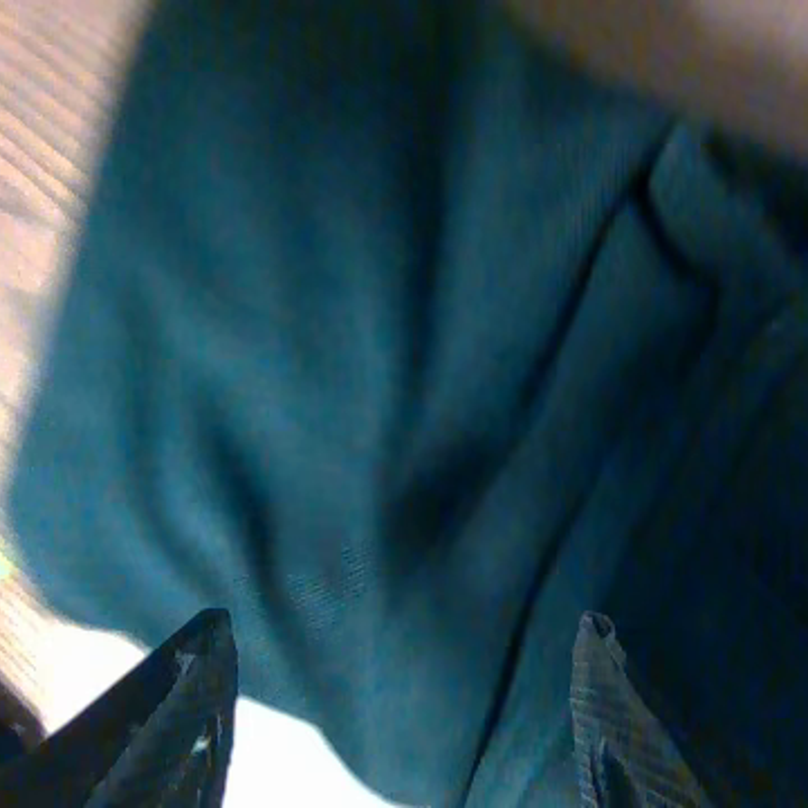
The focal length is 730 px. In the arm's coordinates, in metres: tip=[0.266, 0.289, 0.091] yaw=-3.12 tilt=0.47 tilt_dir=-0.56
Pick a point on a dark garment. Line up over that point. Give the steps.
Dark garment: pixel (485, 389)
Going straight down, the gripper lands at: (549, 489)
Error right in the picture ≈ -0.017 m
Error up in the picture ≈ 0.022 m
Picture right, in the arm's axes = (cos(yaw), sin(yaw)) = (cos(-3.12), sin(-3.12)) = (-1.000, -0.022)
Picture up, in the arm's axes = (-sin(yaw), cos(yaw)) = (0.022, -1.000)
Move = error right × picture right + error up × picture up = -0.017 × (-1.000, -0.022) + 0.022 × (0.022, -1.000) = (0.017, -0.022) m
Goal = tip + move = (0.266, 0.289) + (0.017, -0.022) = (0.283, 0.267) m
Length of the move = √(0.017² + (-0.022)²) = 0.028 m
Lined up before moving (within 0.02 m)? 0.028 ≥ 0.02, so no
